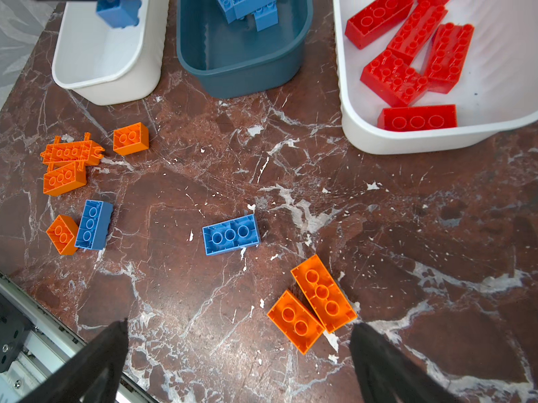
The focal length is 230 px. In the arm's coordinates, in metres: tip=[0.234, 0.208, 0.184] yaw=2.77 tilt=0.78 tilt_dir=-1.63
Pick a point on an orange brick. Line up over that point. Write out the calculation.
Orange brick: at (290, 315)
Spot straight below the gripper: (278, 291)
Error right in the image: about 0.013 m
Error up in the image: about -0.020 m
Image right, in the arm's axes = (cos(yaw), sin(yaw)) = (cos(2.77), sin(2.77)) = (-0.932, 0.363)
Image up, in the arm's axes = (-sin(yaw), cos(yaw)) = (-0.363, -0.932)
Move = error right * image right + error up * image up = 0.013 * (-0.932, 0.363) + (-0.020) * (-0.363, -0.932) = (-0.005, 0.023) m
Goal = tip + move = (0.234, 0.208) + (-0.005, 0.023) = (0.229, 0.231) m
Distance to move = sqrt((-0.005)^2 + 0.023^2) = 0.024 m
Lined up to begin with (within 0.02 m)? 0.024 >= 0.02, so no
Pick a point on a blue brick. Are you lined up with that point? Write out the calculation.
Blue brick: at (229, 235)
Spot straight below the gripper: (278, 291)
Error right in the image: about -0.052 m
Error up in the image: about 0.060 m
Image right, in the arm's axes = (cos(yaw), sin(yaw)) = (cos(2.77), sin(2.77)) = (-0.932, 0.363)
Image up, in the arm's axes = (-sin(yaw), cos(yaw)) = (-0.363, -0.932)
Move = error right * image right + error up * image up = -0.052 * (-0.932, 0.363) + 0.060 * (-0.363, -0.932) = (0.027, -0.075) m
Goal = tip + move = (0.234, 0.208) + (0.027, -0.075) = (0.261, 0.133) m
Distance to move = sqrt(0.027^2 + (-0.075)^2) = 0.080 m
Lined up (within 0.02 m)? 0.080 >= 0.02, so no
